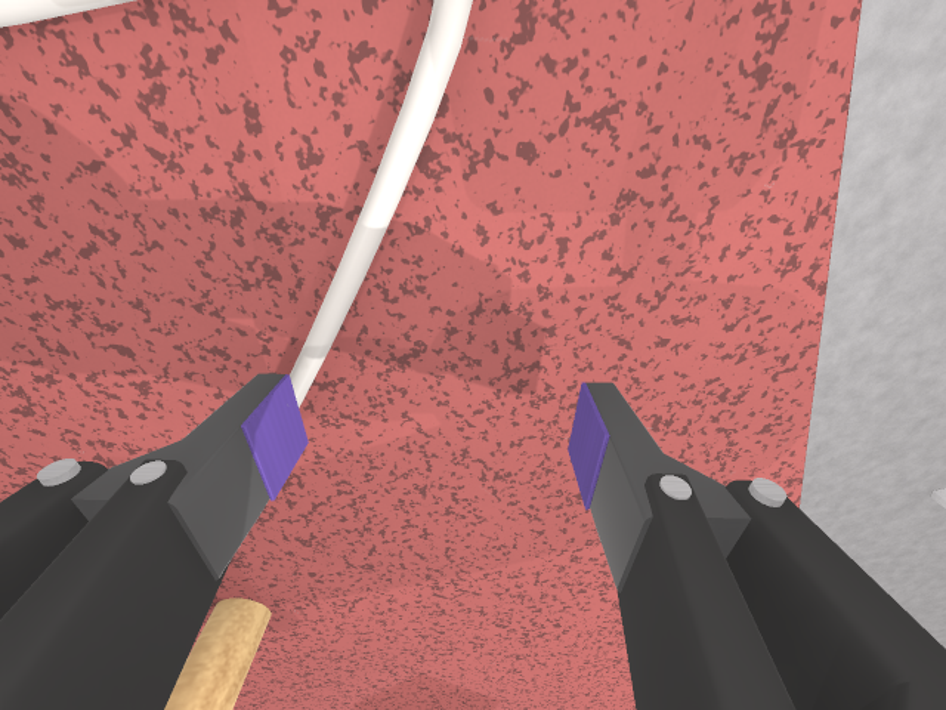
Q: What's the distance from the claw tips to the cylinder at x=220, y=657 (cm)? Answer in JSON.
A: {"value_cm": 16.9}
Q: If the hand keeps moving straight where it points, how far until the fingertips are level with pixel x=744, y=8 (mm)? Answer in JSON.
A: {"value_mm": 17}
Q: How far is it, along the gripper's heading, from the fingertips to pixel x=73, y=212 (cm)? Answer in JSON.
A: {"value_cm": 1.3}
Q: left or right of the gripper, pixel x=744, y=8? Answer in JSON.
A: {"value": "right"}
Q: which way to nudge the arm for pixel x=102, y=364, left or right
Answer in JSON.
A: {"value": "left"}
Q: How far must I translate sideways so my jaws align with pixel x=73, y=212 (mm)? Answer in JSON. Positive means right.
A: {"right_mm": -85}
